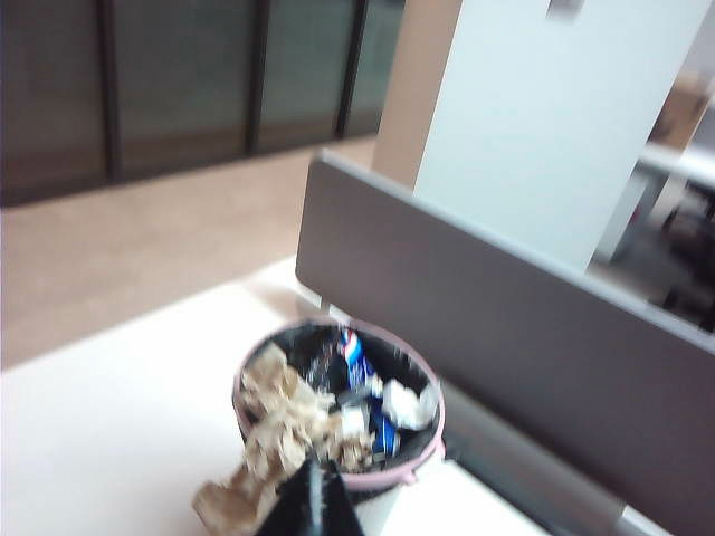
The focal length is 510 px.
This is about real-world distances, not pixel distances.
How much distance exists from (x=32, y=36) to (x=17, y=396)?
2335 millimetres

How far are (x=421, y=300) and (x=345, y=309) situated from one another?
0.213 metres

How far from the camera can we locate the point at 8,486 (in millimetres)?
699

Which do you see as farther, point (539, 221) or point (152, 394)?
point (539, 221)

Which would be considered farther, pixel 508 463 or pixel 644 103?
pixel 644 103

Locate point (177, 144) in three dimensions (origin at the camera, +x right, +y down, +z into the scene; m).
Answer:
(-1.224, -0.799, 3.340)

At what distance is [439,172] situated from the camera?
2169 millimetres

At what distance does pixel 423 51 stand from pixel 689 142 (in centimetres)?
220.7

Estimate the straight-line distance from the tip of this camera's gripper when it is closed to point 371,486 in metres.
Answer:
0.459

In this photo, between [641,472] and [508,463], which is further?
[508,463]

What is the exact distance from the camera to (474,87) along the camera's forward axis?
2008mm

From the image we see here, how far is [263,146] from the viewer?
3.900 metres

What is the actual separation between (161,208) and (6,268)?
36.45 inches

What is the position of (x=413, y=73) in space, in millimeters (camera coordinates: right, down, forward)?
(217, -843, 2220)

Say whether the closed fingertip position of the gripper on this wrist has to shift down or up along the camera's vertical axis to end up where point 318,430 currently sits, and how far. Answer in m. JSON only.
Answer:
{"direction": "down", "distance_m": 0.140}

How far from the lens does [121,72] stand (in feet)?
9.367

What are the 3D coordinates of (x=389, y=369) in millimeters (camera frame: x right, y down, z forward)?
(35, 140, 693)

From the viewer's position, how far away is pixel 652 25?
1.913 m

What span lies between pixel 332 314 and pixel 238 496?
66.5 cm

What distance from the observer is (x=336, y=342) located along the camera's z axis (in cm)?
69.0

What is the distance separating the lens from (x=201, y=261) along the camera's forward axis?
260.6cm

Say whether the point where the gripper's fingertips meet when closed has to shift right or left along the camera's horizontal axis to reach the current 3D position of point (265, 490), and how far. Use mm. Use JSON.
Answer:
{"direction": "left", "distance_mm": 88}

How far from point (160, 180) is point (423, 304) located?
2.846m

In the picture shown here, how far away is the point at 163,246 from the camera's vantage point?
266.5 cm

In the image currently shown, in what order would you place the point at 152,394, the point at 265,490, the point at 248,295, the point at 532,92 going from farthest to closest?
the point at 532,92
the point at 248,295
the point at 152,394
the point at 265,490

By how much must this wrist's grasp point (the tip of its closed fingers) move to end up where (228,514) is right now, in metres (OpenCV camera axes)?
(-0.129, 0.215, 0.423)

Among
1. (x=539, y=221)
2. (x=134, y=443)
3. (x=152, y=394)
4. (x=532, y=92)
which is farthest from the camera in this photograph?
(x=539, y=221)
